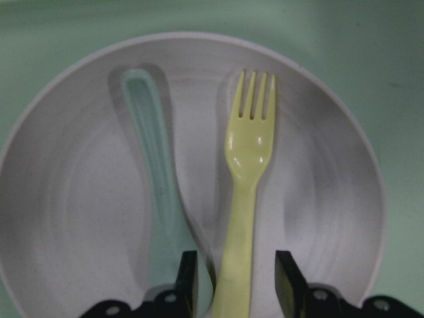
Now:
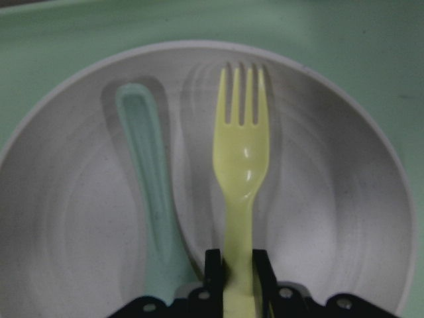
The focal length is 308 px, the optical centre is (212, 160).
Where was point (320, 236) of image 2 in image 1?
[301, 224]
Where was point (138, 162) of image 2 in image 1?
[140, 140]
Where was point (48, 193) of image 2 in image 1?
[55, 161]
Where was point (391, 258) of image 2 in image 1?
[363, 250]
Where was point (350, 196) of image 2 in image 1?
[331, 190]
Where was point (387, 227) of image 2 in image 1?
[362, 221]
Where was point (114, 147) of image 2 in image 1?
[119, 124]
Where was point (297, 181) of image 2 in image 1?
[285, 172]
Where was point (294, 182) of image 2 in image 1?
[282, 172]
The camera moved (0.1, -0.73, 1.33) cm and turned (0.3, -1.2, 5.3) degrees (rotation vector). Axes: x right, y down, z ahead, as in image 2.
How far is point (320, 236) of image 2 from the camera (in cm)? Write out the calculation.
In image 1: (301, 224)
Lens distortion: small
With the camera's turn undone = (301, 224) rotated by (-0.3, 1.2, -5.3) degrees = (314, 217)
Shift in y = 217 - 236 = -19 px
Pixels from centre = 217 - 160 = 57 px
Depth = (focal length * move down - pixels from centre * move ahead) / shift = (308 * (-0.73) - 57 * 1.33) / (-19) = (-224.84 - 75.81) / (-19) = -300.65 / (-19) = 15.8 cm
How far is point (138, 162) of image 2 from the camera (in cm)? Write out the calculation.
In image 1: (140, 140)
Lens distortion: small
With the camera's turn undone = (140, 140) rotated by (-0.3, 1.2, -5.3) degrees = (145, 148)
Shift in y = 148 - 162 = -14 px
Pixels from centre = 148 - 160 = -12 px
Depth = (focal length * move down - pixels from centre * move ahead) / shift = (308 * (-0.73) - (-12) * 1.33) / (-14) = (-224.84 - (-15.96)) / (-14) = -208.88 / (-14) = 14.9 cm
